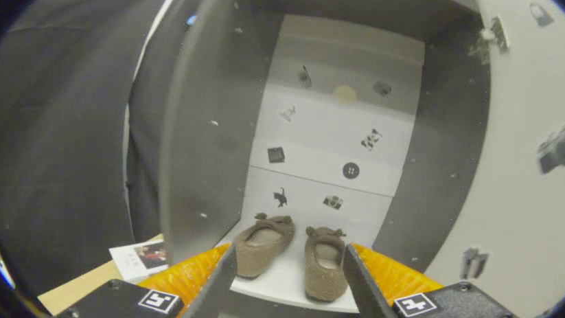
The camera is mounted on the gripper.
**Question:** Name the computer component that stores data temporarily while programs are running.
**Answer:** RAM stores data temporarily while programs are running.

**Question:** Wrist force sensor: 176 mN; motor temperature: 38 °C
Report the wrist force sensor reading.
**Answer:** The wrist force sensor reads 176 mN.

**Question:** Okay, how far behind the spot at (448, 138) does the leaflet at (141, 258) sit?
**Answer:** Around 244 mm.

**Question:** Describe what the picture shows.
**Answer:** A gripper with orange fingers reaches toward a pair of small brown shoes with bows in a grey and white compartment decorated with small dark pictures.

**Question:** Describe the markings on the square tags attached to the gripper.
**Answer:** Black-and-white square marker patterns

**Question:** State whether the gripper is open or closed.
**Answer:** The gripper is open, with its two fingers apart.

